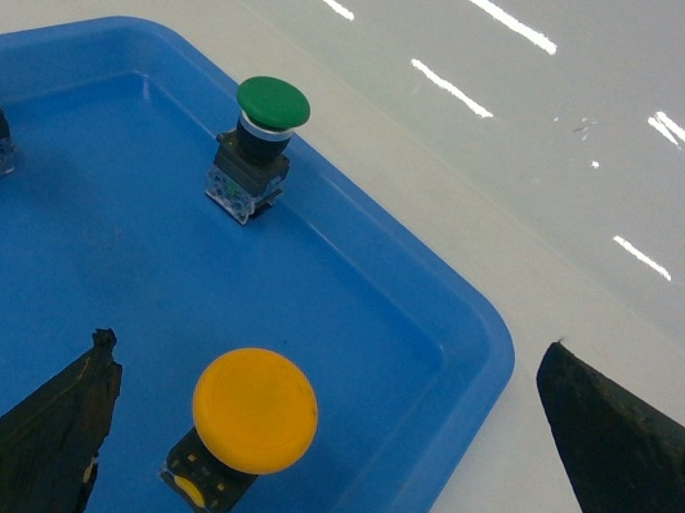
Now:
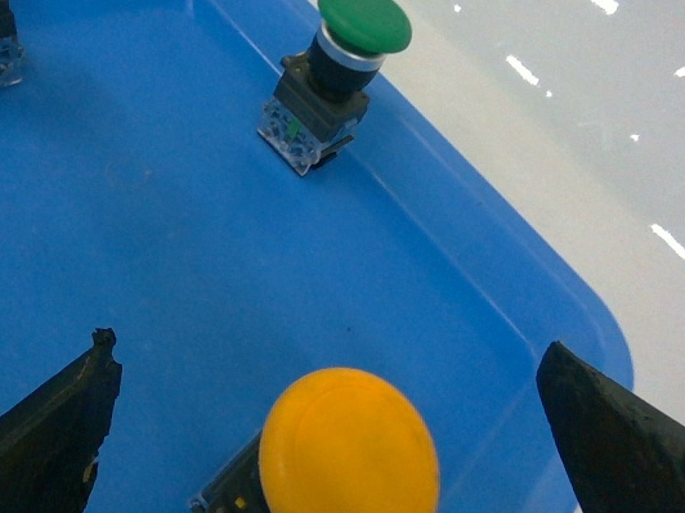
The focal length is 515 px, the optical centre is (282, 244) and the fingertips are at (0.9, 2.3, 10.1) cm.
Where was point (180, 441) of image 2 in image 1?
[152, 432]
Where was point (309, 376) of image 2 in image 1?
[226, 354]
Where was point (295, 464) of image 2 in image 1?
[215, 407]
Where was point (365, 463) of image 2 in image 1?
[263, 404]
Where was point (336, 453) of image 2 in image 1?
[243, 399]
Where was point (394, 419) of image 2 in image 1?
[285, 378]
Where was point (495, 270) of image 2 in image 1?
[404, 286]
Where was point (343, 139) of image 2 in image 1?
[273, 193]
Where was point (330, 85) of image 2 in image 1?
[254, 153]
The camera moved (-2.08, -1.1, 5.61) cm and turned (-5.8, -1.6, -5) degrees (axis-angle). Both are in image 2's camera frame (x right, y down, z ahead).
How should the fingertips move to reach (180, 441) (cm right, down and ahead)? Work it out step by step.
In image 1: (152, 432)
Lens distortion: small
Corrected for the turn = (152, 432) rotated by (5.8, 1.6, 5) degrees = (158, 363)
Disparity in y = 363 − 441 = -78 px
Pixels from centre = 363 − 244 = 119 px
Depth = (focal length × move down − pixels from centre × move ahead) / disparity = (515 × (-1.1) − 119 × 5.61) / (-78) = (-566.5 − 667.59) / (-78) = -1234.09 / (-78) = 15.8 cm
Right of the camera = (x − centre x) × depth / focal length = (180 − 282) × 15.8 / 515 = -3.1 cm
Down from the camera = (y − centre y) × depth / focal length = (441 − 244) × 15.8 / 515 = 6.0 cm
Offset = (right, down, depth) − fingertips = (-3.1, 6.0, 15.8) − (0.9, 2.3, 10.1) = (-4.0, 3.7, 5.7) cm
Between the fingers? no
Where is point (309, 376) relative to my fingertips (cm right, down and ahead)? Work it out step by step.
In image 1: (226, 354)
Lens distortion: small
Corrected for the turn = (226, 354) rotated by (5.8, 1.6, 5) degrees = (234, 296)
Disparity in y = 296 − 376 = -80 px
Pixels from centre = 296 − 244 = 52 px
Depth = (focal length × move down − pixels from centre × move ahead) / disparity = (515 × (-1.1) − 52 × 5.61) / (-80) = (-566.5 − 291.72) / (-80) = -858.22 / (-80) = 10.7 cm
Right of the camera = (x − centre x) × depth / focal length = (309 − 282) × 10.7 / 515 = 0.6 cm
Down from the camera = (y − centre y) × depth / focal length = (376 − 244) × 10.7 / 515 = 2.7 cm
Offset = (right, down, depth) − fingertips = (0.6, 2.7, 10.7) − (0.9, 2.3, 10.1) = (-0.3, 0.4, 0.6) cm
Between the fingers? yes
